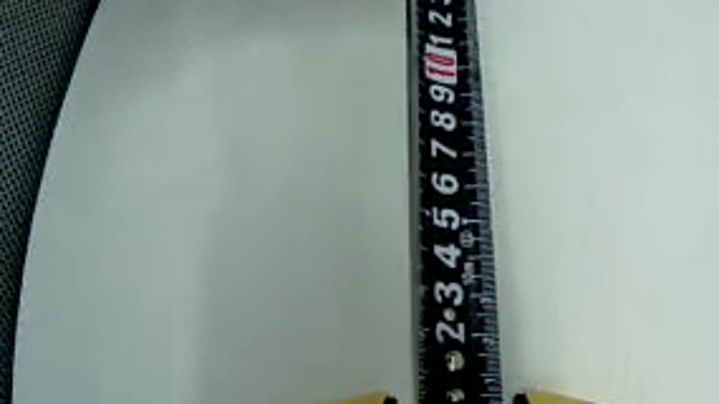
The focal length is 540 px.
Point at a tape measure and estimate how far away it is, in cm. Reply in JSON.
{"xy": [455, 268], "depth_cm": 13.5}
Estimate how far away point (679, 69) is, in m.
0.16
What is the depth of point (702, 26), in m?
0.16
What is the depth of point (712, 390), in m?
0.12
